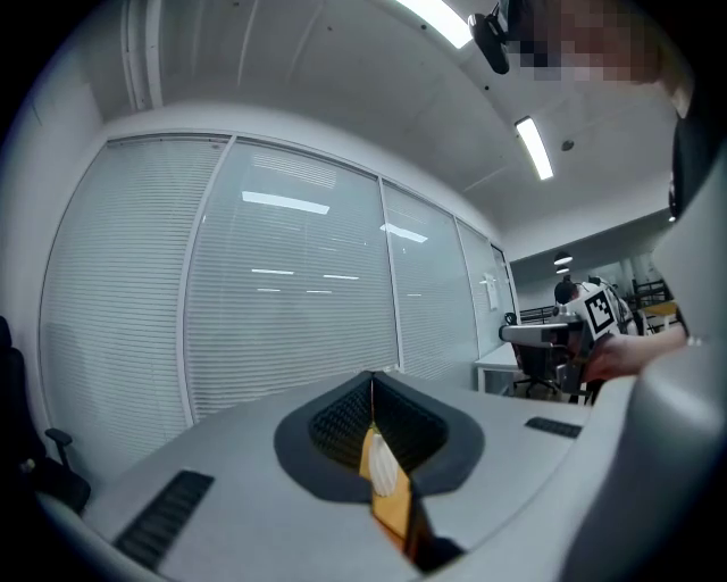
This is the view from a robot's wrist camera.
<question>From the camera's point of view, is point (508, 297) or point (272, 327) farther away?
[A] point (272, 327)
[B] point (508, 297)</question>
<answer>B</answer>
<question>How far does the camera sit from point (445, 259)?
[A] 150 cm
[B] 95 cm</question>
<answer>A</answer>
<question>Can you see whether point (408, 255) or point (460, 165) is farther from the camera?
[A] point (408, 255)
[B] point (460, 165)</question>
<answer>B</answer>
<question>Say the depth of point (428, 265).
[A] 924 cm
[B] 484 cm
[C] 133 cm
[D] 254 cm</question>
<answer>C</answer>
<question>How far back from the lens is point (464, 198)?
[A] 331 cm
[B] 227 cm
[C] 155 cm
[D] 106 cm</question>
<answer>B</answer>
